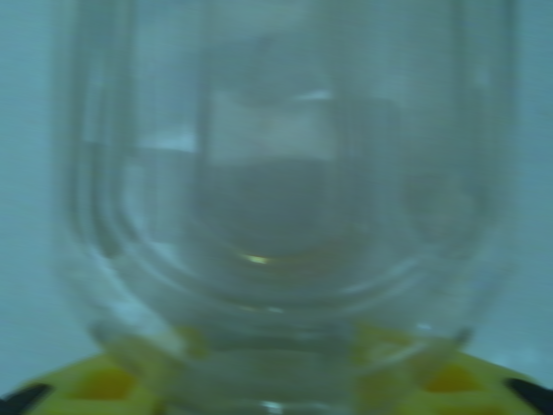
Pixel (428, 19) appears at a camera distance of 9.9 centimetres.
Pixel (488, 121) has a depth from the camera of 9.9 centimetres.
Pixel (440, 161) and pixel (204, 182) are 6.4 centimetres apart.
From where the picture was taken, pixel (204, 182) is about 10.0 centimetres away.
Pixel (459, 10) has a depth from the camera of 9.8 centimetres.
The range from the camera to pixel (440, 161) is 10.0 centimetres.
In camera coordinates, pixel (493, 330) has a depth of 9.8 centimetres.
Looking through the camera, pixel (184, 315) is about 9.9 centimetres away.
